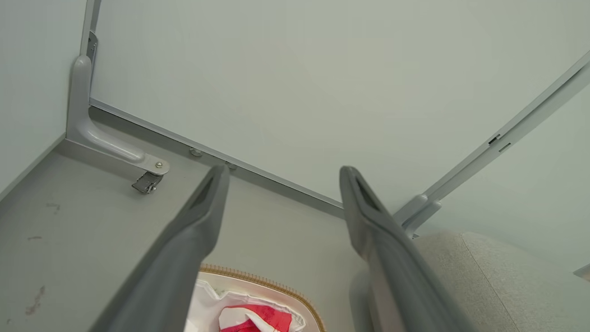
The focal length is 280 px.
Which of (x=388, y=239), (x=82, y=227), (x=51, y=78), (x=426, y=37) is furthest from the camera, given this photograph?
(x=426, y=37)

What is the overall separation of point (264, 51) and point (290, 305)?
495 millimetres

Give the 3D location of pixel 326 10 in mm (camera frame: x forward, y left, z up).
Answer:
(522, -62, 302)

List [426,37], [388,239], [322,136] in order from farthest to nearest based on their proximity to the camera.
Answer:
1. [322,136]
2. [426,37]
3. [388,239]

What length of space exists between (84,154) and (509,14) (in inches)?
37.31

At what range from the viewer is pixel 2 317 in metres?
0.345

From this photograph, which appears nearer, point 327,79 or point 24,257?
point 24,257

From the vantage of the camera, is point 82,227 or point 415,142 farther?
point 415,142

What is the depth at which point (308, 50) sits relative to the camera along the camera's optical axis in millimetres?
568

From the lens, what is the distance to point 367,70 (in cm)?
60.6

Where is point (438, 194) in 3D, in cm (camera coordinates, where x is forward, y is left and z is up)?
(88.5, -45.1, -8.8)

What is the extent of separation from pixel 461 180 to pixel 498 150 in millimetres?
128

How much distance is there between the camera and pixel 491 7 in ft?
1.735

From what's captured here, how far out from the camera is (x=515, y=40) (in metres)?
0.581

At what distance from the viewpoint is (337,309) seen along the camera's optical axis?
69.0 cm

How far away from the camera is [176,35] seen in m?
0.528

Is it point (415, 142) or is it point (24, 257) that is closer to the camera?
point (24, 257)

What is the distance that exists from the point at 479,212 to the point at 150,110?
1063 millimetres

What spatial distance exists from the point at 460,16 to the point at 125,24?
2.188 ft

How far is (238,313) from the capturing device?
42.8 centimetres

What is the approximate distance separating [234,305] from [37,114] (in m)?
0.437

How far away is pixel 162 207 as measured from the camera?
0.611 meters

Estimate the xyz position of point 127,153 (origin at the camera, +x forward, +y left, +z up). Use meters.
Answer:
(0.552, 0.354, 0.026)
